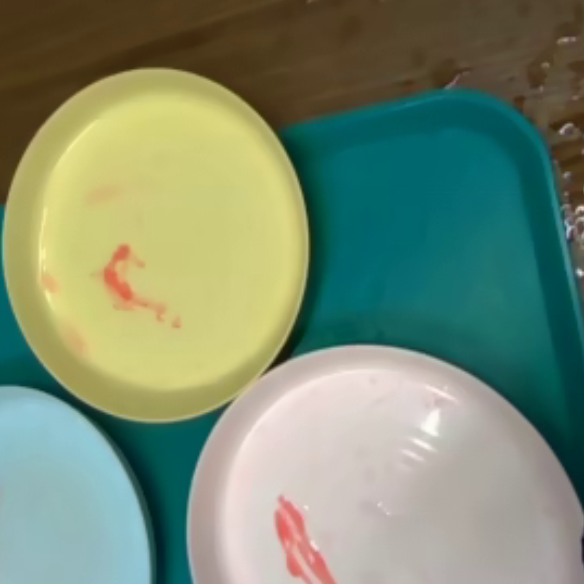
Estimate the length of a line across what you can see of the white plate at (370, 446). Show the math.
Actual span ≈ 17.7 cm
Opposite edges: (192, 493), (574, 493)
Apparent span = 574 − 192 = 382 px
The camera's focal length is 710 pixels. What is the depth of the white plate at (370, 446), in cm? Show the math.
Distance = focal length × actual span / apparent span = 710 × 17.7 / 382 = 32.9 cm
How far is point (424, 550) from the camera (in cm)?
32.3
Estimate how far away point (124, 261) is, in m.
0.398
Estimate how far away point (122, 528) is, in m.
0.387
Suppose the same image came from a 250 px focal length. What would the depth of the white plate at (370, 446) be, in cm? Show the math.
Distance = focal length × actual span / apparent span = 250 × 17.7 / 382 = 11.6 cm
